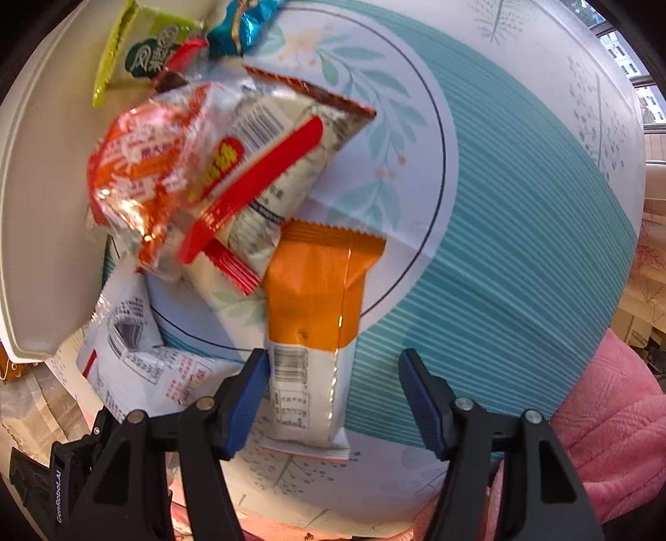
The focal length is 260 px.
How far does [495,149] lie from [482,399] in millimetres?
151

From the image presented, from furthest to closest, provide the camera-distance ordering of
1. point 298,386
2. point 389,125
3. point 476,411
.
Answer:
point 298,386
point 389,125
point 476,411

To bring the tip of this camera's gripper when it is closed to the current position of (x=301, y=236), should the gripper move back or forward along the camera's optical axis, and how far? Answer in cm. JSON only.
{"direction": "back", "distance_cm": 1.9}

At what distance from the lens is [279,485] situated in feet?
0.56

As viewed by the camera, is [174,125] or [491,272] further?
[491,272]

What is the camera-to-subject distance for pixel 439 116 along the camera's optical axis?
9.5 centimetres

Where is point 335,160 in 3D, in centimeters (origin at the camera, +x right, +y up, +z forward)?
(0.1, 5.6, 10.4)

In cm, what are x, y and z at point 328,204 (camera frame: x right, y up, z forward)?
(-0.3, 3.6, 10.9)

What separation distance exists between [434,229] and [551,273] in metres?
0.09

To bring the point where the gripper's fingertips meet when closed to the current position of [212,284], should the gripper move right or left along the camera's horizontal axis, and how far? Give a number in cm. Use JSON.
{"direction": "left", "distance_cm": 6.3}

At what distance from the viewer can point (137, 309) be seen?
0.11 meters

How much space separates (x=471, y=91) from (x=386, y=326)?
134 millimetres

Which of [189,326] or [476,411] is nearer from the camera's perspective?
[476,411]

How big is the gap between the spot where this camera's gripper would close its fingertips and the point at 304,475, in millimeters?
122

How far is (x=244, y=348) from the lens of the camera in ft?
0.42

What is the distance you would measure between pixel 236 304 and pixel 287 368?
0.04 m

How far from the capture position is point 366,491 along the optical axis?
6.65 inches

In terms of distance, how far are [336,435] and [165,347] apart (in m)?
0.12

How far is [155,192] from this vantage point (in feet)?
0.24

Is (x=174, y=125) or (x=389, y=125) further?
(x=389, y=125)

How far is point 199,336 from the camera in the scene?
0.13 metres

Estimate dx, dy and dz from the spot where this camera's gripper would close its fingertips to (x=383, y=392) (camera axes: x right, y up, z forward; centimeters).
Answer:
(2.7, -2.4, 0.7)

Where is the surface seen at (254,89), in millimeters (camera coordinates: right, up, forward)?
(-30, 74, 71)

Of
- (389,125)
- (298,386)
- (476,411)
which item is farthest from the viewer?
(298,386)

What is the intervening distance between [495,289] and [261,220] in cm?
11.9

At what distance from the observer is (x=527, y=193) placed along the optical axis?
0.10 meters

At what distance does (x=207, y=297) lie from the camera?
122 mm
